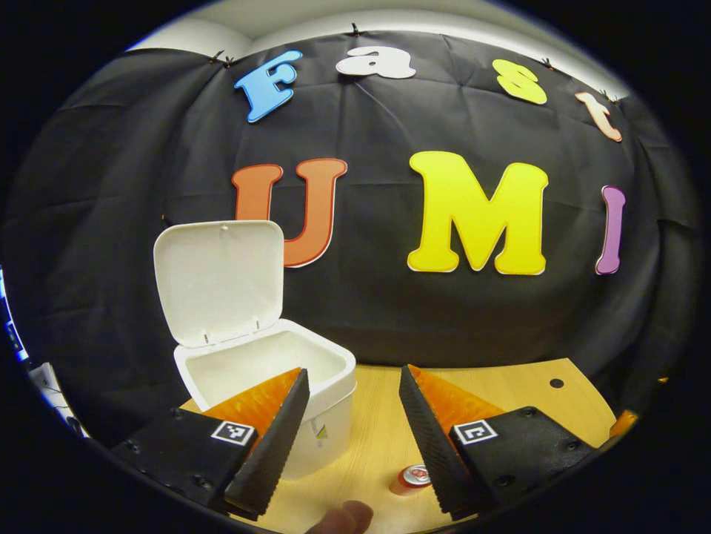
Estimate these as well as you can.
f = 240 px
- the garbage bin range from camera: 23 cm
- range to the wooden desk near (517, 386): 47 cm
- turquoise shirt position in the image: No turquoise shirt visible
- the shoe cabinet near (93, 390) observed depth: Not in frame
